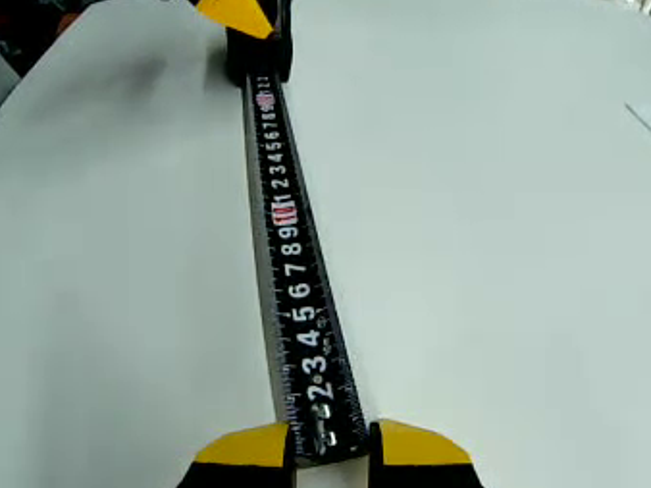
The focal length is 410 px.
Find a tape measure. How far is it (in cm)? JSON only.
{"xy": [311, 365], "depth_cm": 12.6}
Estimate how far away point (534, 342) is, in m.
0.150
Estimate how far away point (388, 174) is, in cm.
21.3
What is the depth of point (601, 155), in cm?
23.8
